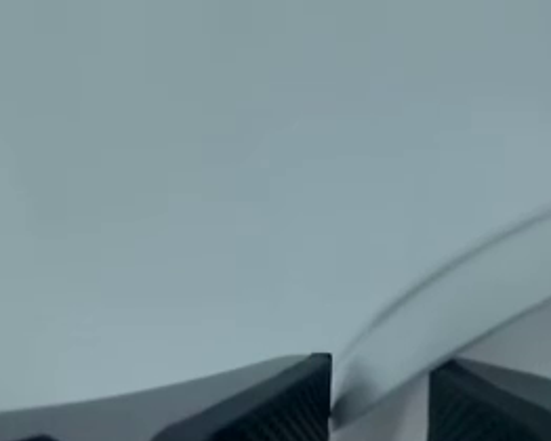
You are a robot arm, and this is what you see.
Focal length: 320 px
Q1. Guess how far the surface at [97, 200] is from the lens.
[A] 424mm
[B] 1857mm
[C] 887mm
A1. [A]

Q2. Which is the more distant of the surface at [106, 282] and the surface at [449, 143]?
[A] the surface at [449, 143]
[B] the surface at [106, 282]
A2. [B]

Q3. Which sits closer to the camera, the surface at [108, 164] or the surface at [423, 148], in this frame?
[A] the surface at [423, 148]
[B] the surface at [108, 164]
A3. [A]

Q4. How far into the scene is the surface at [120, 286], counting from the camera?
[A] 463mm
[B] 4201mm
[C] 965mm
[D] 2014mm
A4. [A]

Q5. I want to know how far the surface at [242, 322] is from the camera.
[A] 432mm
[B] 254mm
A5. [A]

